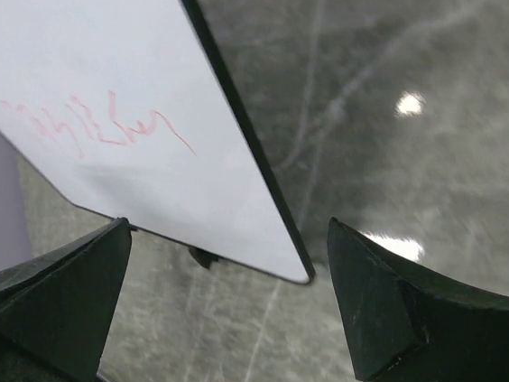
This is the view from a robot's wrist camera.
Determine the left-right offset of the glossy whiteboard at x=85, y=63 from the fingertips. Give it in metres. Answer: Left: 0.092 m
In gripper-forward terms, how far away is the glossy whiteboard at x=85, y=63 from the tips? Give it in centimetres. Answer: 11.6 cm
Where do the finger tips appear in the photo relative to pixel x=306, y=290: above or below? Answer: Above
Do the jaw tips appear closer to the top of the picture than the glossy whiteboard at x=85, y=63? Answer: No
